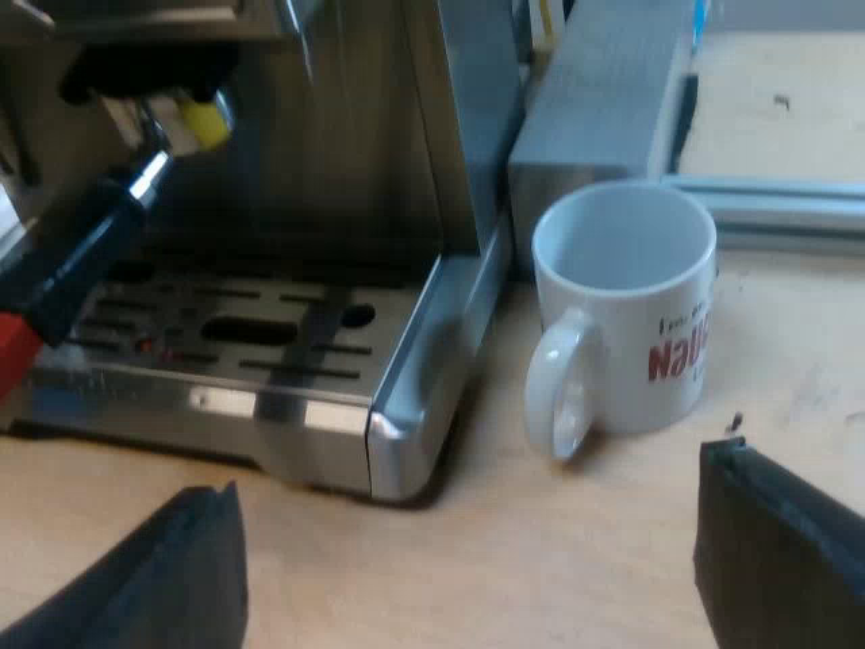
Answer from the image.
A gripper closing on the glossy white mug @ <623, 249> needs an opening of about 2.9 inches.
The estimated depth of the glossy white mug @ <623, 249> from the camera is 16.5 inches.
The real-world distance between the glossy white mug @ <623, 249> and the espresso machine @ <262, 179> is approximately 7.9 inches.
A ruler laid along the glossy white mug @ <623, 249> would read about 4.9 inches.
